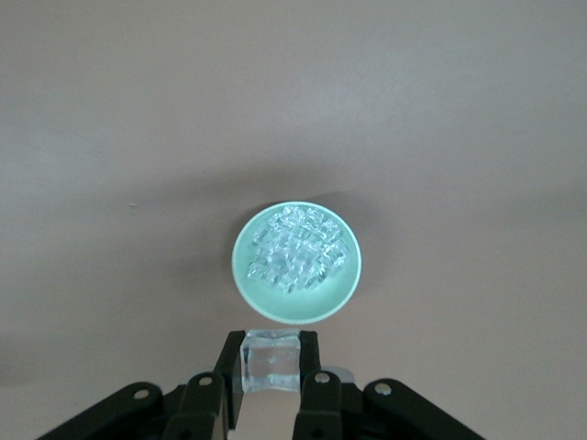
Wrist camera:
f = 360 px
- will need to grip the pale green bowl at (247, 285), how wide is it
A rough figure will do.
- ~14 cm
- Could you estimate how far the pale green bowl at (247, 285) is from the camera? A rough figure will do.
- ~39 cm
